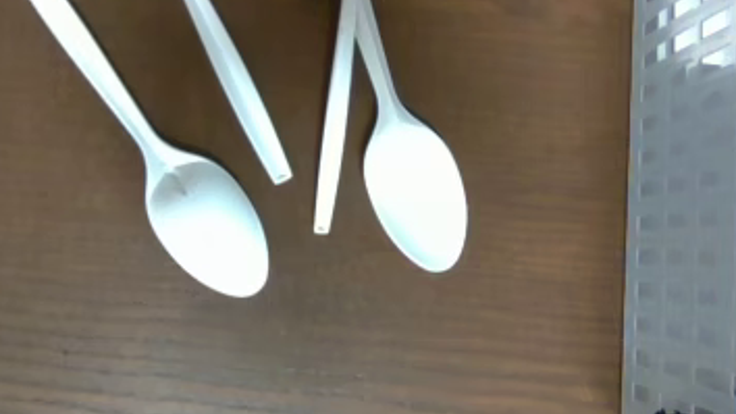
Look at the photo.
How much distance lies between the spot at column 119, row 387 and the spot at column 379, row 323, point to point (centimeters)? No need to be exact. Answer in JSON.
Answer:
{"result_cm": 10}
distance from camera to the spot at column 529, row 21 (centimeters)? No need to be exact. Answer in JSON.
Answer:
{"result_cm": 29}
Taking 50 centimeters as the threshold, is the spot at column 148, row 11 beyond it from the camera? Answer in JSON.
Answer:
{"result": false}
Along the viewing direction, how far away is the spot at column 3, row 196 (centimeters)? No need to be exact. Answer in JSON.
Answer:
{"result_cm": 25}
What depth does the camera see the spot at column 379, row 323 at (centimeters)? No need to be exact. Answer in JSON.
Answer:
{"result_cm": 27}
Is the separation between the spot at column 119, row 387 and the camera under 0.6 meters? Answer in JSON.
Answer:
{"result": true}
